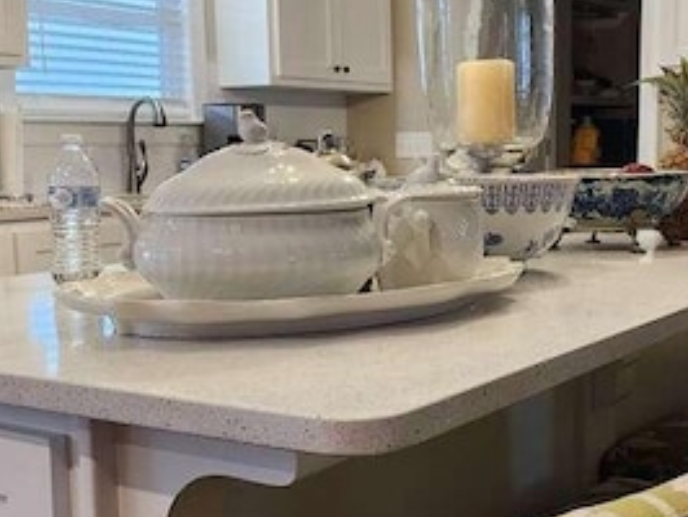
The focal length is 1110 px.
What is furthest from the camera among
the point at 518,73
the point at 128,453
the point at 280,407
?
the point at 518,73

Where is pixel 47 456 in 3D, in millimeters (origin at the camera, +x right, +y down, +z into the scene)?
(-242, 164, 931)

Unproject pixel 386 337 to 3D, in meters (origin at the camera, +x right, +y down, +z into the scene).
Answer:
(0.04, 0.08, 1.05)

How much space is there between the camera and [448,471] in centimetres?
146

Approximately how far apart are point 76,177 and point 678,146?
3.65ft

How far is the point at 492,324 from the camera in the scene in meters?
1.11

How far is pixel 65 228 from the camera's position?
157 centimetres

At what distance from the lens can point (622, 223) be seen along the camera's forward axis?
1.86 meters

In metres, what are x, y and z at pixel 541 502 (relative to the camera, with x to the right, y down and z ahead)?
(0.31, 0.38, 1.69)

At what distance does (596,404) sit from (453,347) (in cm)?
89

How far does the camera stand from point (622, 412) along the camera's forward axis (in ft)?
6.37

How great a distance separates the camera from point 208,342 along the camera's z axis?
105 cm

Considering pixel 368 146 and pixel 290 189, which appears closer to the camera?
pixel 290 189

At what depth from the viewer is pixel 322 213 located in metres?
1.05

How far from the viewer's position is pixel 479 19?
1803 mm

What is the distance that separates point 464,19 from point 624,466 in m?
0.78

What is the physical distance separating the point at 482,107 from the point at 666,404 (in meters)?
0.80

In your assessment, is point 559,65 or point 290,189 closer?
point 290,189

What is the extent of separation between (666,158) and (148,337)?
1.26 metres

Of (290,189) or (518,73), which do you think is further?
(518,73)

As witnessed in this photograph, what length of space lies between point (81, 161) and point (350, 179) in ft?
2.42

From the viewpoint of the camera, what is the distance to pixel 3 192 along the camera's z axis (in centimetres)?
397

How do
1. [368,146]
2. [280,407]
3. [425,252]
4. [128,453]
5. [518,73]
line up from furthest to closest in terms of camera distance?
[368,146] > [518,73] > [425,252] > [128,453] > [280,407]
